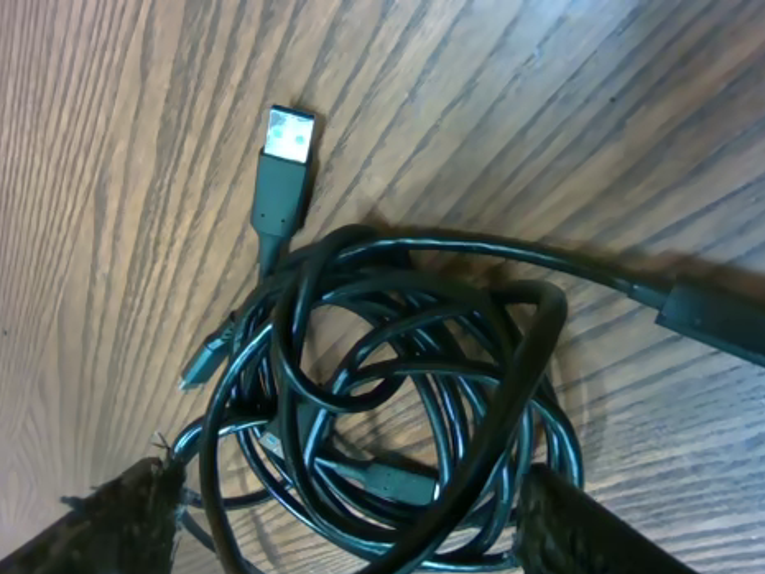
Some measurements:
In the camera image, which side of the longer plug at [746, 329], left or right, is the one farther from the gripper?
right

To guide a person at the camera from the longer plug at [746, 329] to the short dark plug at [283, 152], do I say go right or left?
left

